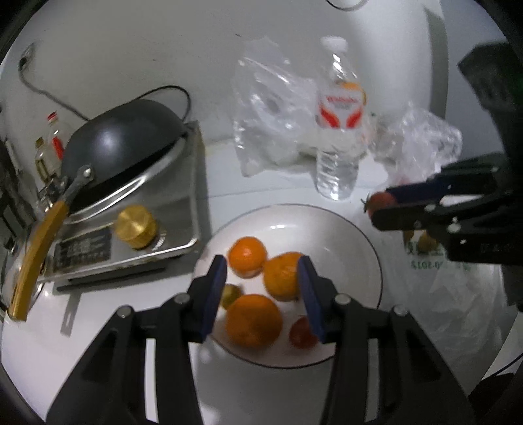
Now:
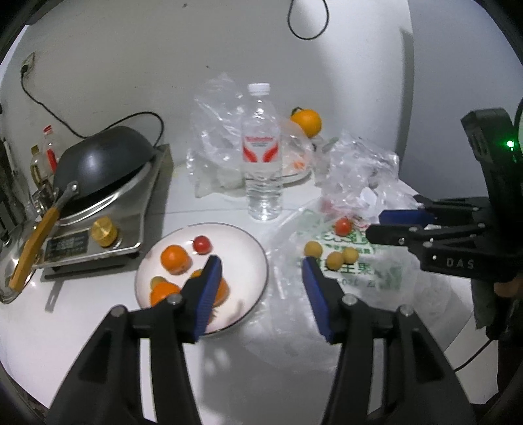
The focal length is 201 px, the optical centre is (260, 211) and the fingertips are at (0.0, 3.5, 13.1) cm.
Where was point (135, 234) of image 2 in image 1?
[186, 226]
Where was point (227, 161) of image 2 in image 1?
[290, 129]
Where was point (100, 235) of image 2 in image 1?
[131, 232]
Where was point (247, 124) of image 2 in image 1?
[325, 83]
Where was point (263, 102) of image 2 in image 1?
[341, 59]
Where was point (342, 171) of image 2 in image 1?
[416, 145]
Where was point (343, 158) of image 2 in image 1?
[416, 131]
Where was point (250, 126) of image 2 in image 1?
[328, 85]
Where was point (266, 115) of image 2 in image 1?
[345, 73]
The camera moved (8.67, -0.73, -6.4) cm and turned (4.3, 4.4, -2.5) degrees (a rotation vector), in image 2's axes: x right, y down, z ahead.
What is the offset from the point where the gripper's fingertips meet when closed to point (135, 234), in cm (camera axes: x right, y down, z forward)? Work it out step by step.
In image 1: (186, 226)
Lens distortion: too large to triangulate
Depth ~ 23.4 cm
Right of the camera ~ -16.9 cm
Down from the camera ~ 3.2 cm
Offset = (right, down, depth) - fingertips = (-16.9, 3.2, 23.4) - (0.0, 3.5, 13.1) = (-16.9, -0.3, 10.3) cm
Between the fingers? no
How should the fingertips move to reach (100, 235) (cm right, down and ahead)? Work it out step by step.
In image 1: (131, 232)
Lens distortion: too large to triangulate
Depth ~ 20.1 cm
Right of the camera ~ -21.0 cm
Down from the camera ~ 3.2 cm
Offset = (right, down, depth) - fingertips = (-21.0, 3.2, 20.1) - (0.0, 3.5, 13.1) = (-21.0, -0.3, 7.0) cm
Between the fingers? no
